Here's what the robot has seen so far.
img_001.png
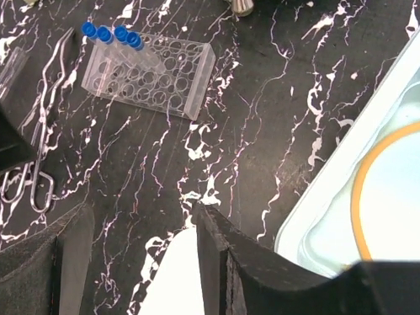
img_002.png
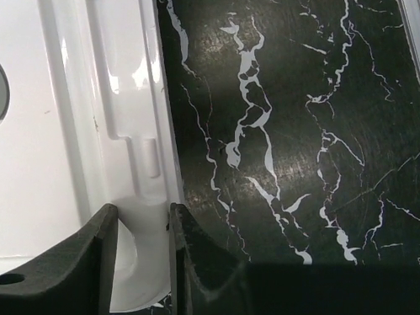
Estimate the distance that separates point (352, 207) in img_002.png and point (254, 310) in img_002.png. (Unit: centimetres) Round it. 29
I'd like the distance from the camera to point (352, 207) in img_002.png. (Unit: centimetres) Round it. 30
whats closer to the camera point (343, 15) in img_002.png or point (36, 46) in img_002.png point (36, 46) in img_002.png
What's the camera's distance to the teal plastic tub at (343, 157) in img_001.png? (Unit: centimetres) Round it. 23
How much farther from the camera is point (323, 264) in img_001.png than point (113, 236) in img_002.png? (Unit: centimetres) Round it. 22
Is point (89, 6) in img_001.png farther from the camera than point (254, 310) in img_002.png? yep
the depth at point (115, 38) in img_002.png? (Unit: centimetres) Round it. 13
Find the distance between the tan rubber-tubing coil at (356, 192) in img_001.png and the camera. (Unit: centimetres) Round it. 36
